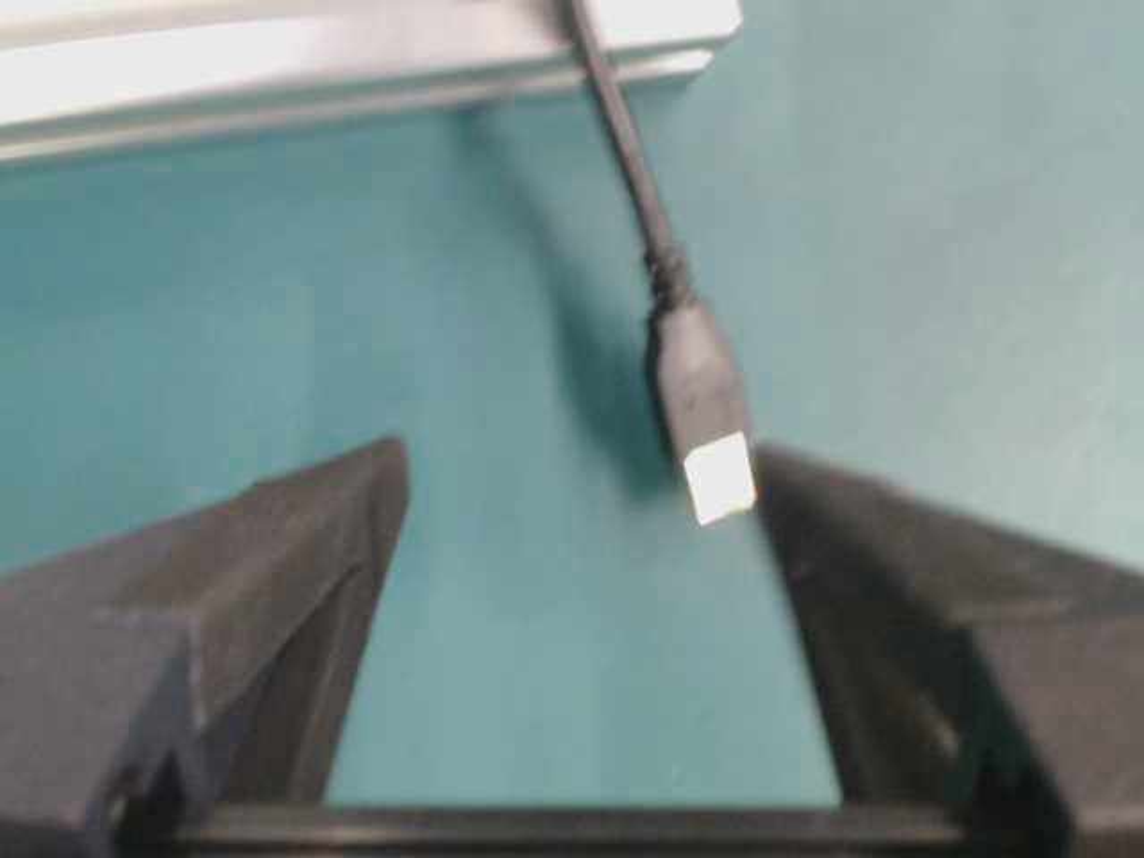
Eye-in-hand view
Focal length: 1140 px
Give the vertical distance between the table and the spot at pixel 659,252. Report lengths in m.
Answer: 0.026m
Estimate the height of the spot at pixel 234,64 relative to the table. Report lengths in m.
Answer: 0.030m
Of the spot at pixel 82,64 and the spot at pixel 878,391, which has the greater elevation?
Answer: the spot at pixel 82,64
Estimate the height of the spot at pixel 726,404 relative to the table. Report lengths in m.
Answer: 0.020m
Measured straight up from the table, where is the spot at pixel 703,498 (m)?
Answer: 0.018m
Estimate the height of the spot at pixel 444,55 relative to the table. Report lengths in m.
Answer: 0.029m
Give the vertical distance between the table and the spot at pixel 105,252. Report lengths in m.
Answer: 0.000m
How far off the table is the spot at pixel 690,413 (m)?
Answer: 0.020m
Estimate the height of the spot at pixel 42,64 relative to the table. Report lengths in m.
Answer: 0.030m
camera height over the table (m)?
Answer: 0.228m
